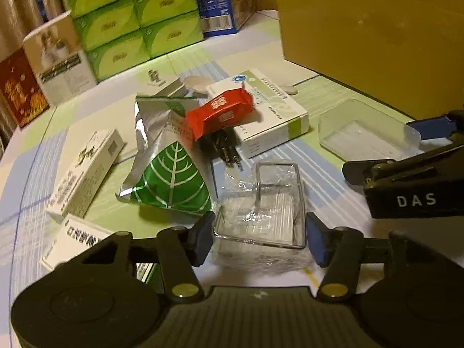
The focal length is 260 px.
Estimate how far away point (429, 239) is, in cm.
15.3
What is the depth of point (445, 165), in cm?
9.9
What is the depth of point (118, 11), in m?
0.406
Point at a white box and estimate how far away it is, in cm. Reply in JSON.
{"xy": [272, 119], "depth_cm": 24.3}
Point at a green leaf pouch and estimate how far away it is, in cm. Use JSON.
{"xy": [169, 173], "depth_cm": 19.5}
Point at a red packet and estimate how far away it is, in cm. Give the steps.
Location: (220, 113)
Edge pixels: (191, 130), (251, 96)
Span in the image = √((251 − 191)² + (130 − 96)²) = 69 px
Physical span ≈ 6.6 cm
Depth = focal length × physical span / span in the image = 260 × 6.6 / 69 = 24.9 cm
